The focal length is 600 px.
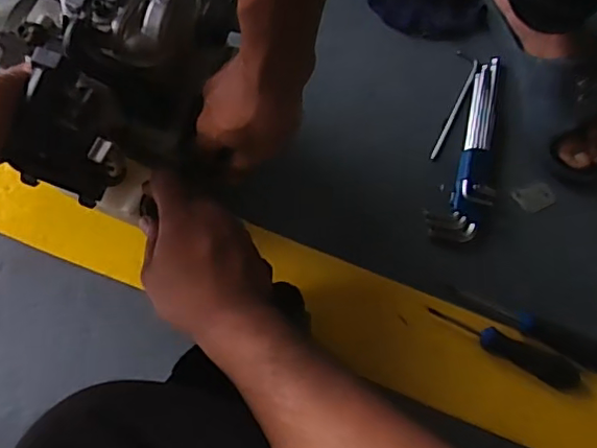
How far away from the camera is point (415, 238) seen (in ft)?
2.016

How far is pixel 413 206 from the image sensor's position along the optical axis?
61.2 centimetres

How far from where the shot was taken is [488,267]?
0.611 m

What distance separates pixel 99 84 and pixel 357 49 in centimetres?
34.4

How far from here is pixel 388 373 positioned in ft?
1.947

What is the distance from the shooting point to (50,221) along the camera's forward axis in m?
0.614

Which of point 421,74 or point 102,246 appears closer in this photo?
point 102,246

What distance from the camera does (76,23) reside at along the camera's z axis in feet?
1.324

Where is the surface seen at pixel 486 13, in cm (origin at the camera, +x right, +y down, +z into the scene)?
(22.1, -24.7, 70.4)

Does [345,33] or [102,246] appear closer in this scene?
[102,246]

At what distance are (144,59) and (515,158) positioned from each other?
1.368 ft

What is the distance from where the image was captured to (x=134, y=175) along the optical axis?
51.8 cm

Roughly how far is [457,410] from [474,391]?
0.087 ft

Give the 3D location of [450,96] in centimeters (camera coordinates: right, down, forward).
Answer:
(17.0, -14.2, 67.1)

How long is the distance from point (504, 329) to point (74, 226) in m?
0.440

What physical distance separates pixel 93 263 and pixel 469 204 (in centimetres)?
38.0

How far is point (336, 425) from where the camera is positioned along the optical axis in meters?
0.334

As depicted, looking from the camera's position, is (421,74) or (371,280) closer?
(371,280)

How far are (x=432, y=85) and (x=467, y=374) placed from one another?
320 millimetres

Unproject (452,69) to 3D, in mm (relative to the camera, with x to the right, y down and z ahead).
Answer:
(177, -177, 688)

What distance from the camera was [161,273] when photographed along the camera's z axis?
42.3 cm
